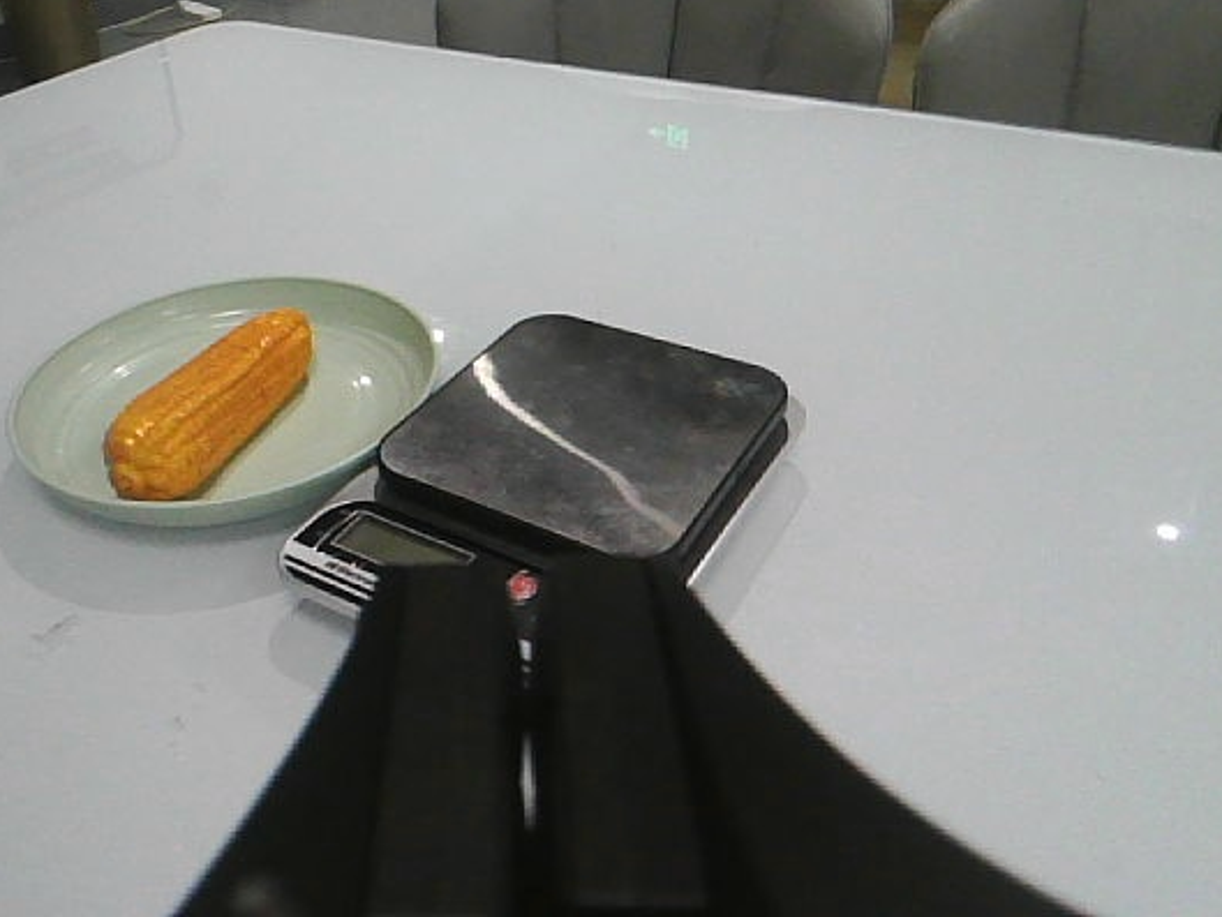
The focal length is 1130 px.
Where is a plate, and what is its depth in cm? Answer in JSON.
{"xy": [375, 361], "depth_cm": 58.5}
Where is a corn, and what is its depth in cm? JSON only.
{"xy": [179, 430], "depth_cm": 48.3}
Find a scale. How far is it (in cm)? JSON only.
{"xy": [580, 437], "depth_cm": 46.6}
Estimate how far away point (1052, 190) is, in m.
0.742
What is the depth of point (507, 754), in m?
0.084
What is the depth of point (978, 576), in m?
0.443
